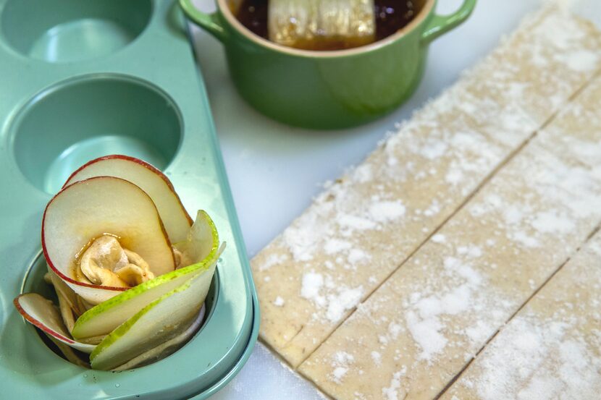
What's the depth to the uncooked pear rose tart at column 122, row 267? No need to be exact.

~39 cm.

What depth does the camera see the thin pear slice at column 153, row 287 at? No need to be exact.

~37 cm.

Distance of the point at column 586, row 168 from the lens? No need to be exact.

~47 cm.

